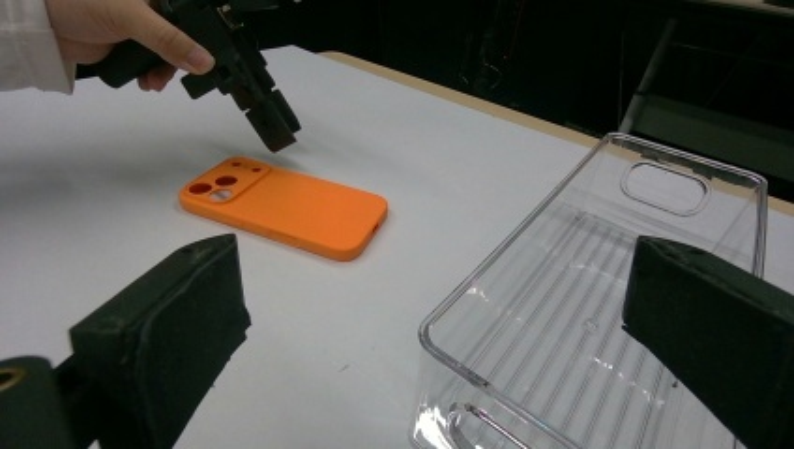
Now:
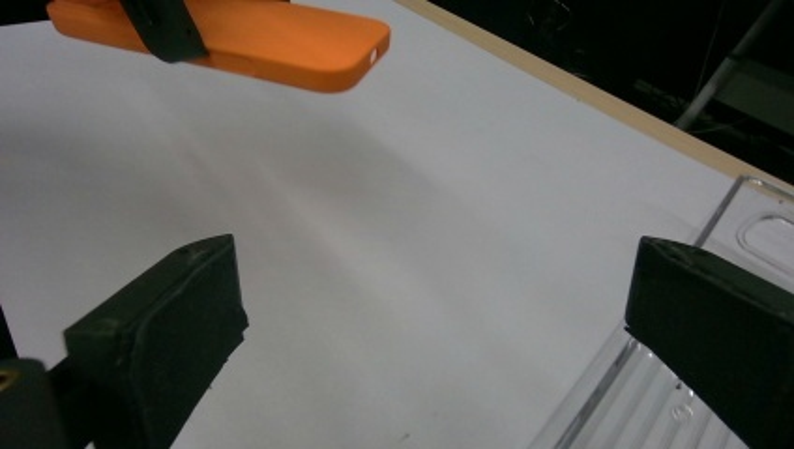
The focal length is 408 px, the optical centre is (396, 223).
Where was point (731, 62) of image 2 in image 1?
[639, 98]
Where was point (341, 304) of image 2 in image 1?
[285, 275]
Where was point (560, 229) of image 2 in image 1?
[481, 205]
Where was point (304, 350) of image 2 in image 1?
[250, 312]
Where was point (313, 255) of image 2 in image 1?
[258, 242]
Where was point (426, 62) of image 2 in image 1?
[358, 99]
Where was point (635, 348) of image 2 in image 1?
[549, 283]
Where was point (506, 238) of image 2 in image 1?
[433, 216]
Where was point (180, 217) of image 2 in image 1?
[134, 225]
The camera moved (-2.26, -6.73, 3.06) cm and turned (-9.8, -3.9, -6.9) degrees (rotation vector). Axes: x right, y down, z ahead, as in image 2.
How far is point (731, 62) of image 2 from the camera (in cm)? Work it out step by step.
Match in image 1: (639, 98)
Lens distortion: small
With the camera's turn undone = (639, 98) rotated by (9.8, 3.9, 6.9) degrees = (716, 45)
Shift in y = 45 − 62 = -17 px
Pixels from centre = 45 − 223 = -178 px
Depth = (focal length × move down − pixels from centre × move ahead) / shift = (408 × (-6.73) − (-178) × 3.06) / (-17) = (-2745.84 − (-544.68)) / (-17) = -2201.16 / (-17) = 129.5 cm
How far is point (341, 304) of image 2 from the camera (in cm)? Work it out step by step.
Match in image 1: (285, 275)
Lens distortion: small
With the camera's turn undone = (285, 275) rotated by (9.8, 3.9, 6.9) degrees = (314, 193)
Shift in y = 193 − 304 = -111 px
Pixels from centre = 193 − 223 = -30 px
Depth = (focal length × move down − pixels from centre × move ahead) / shift = (408 × (-6.73) − (-30) × 3.06) / (-111) = (-2745.84 − (-91.8)) / (-111) = -2654.04 / (-111) = 23.9 cm
